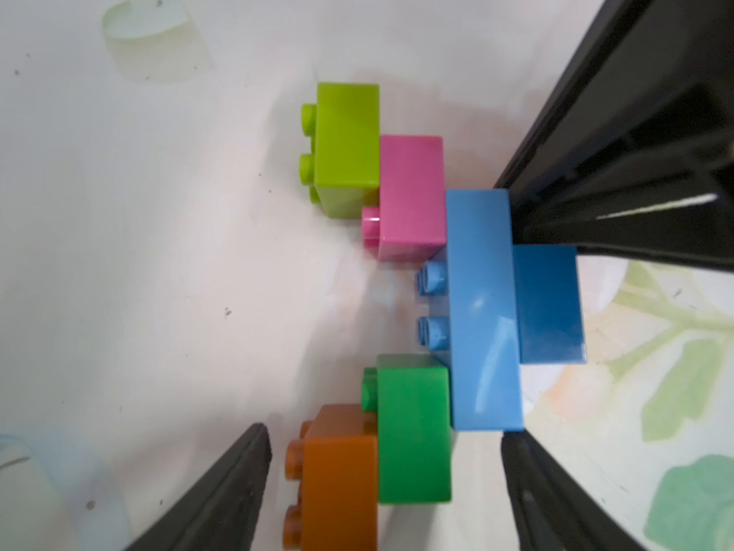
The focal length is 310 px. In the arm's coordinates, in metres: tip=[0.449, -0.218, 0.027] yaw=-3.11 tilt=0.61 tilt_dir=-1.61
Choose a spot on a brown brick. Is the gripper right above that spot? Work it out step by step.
Brown brick: at (339, 476)
Where the gripper would land: (389, 441)
Gap right in the image ≈ -0.014 m
Gap up in the image ≈ -0.004 m
Image right, in the arm's axes = (cos(yaw), sin(yaw)) = (cos(-3.11), sin(-3.11)) = (-1.000, -0.032)
Image up, in the arm's axes = (-sin(yaw), cos(yaw)) = (0.032, -1.000)
Move = gap right · image right + gap up · image up = -0.014 · (-1.000, -0.032) + (-0.004) · (0.032, -1.000) = (0.014, 0.004) m
New position = tip + move = (0.449, -0.218) + (0.014, 0.004) = (0.463, -0.214) m
Length of the move = √(0.014² + 0.004²) = 0.015 m
Lined up (within 0.02 m)? 0.015 < 0.02, so yes
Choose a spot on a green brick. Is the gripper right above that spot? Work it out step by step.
Green brick: at (413, 430)
Where the gripper would land: (389, 441)
Gap right in the image ≈ 0.006 m
Gap up in the image ≈ 0.006 m
Image right, in the arm's axes = (cos(yaw), sin(yaw)) = (cos(-3.11), sin(-3.11)) = (-1.000, -0.032)
Image up, in the arm's axes = (-sin(yaw), cos(yaw)) = (0.032, -1.000)
Move = gap right · image right + gap up · image up = 0.006 · (-1.000, -0.032) + 0.006 · (0.032, -1.000) = (-0.006, -0.006) m
New position = tip + move = (0.449, -0.218) + (-0.006, -0.006) = (0.443, -0.224) m
Length of the move = √((-0.006)² + (-0.006)²) = 0.008 m
Lined up (within 0.02 m)? 0.008 < 0.02, so yes
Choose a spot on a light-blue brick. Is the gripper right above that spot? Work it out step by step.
Light-blue brick: at (481, 311)
Where the gripper would land: (389, 441)
Gap right in the image ≈ 0.027 m
Gap up in the image ≈ 0.037 m
Image right, in the arm's axes = (cos(yaw), sin(yaw)) = (cos(-3.11), sin(-3.11)) = (-1.000, -0.032)
Image up, in the arm's axes = (-sin(yaw), cos(yaw)) = (0.032, -1.000)
Move = gap right · image right + gap up · image up = 0.027 · (-1.000, -0.032) + 0.037 · (0.032, -1.000) = (-0.026, -0.038) m
New position = tip + move = (0.449, -0.218) + (-0.026, -0.038) = (0.423, -0.256) m
Length of the move = √((-0.026)² + (-0.038)²) = 0.046 m
Lined up (within 0.02 m)? 0.046 ≥ 0.02, so no
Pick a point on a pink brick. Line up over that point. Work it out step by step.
Pink brick: at (410, 196)
Where the gripper would land: (389, 441)
Gap right in the image ≈ 0.006 m
Gap up in the image ≈ 0.072 m
Image right, in the arm's axes = (cos(yaw), sin(yaw)) = (cos(-3.11), sin(-3.11)) = (-1.000, -0.032)
Image up, in the arm's axes = (-sin(yaw), cos(yaw)) = (0.032, -1.000)
Move = gap right · image right + gap up · image up = 0.006 · (-1.000, -0.032) + 0.072 · (0.032, -1.000) = (-0.004, -0.072) m
New position = tip + move = (0.449, -0.218) + (-0.004, -0.072) = (0.445, -0.290) m
Length of the move = √((-0.004)² + (-0.072)²) = 0.072 m
Lined up to begin with (within 0.02 m)? 0.072 ≥ 0.02, so no
